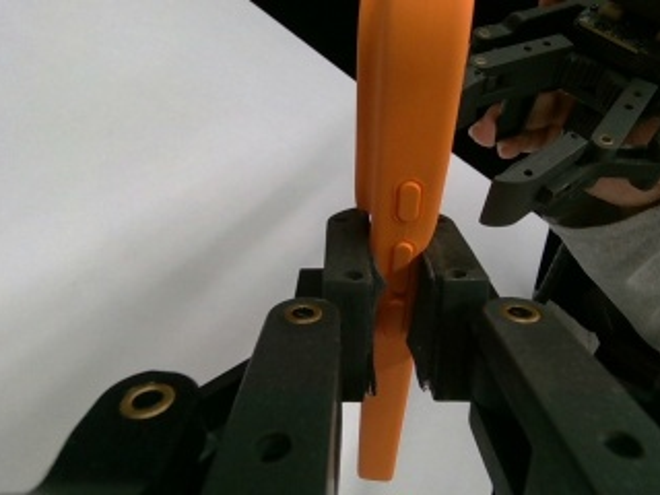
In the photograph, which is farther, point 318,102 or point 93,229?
point 318,102

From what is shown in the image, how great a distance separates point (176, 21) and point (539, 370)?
478 millimetres

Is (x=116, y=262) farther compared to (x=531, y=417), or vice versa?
(x=116, y=262)

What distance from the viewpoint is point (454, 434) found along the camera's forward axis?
0.279 meters

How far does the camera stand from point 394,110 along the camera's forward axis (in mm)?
77

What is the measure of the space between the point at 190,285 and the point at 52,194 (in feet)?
0.311

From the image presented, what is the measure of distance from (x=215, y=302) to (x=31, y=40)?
247 mm

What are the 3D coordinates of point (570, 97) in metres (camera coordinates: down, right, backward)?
(-0.074, 0.118, -0.212)

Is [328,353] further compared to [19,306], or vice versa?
[19,306]

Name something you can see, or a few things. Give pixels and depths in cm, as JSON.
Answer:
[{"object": "case", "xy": [397, 186], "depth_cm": 8.6}]

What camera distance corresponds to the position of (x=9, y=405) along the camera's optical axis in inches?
7.75

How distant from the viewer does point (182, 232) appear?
29.0 centimetres

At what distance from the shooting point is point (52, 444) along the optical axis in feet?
0.638

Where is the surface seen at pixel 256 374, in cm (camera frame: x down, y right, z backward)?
(1.7, -1.0, -6.2)

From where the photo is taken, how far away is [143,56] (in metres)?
0.382

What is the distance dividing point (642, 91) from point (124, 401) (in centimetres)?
20.6

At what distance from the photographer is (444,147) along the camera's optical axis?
0.267ft

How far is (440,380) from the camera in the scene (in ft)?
0.281
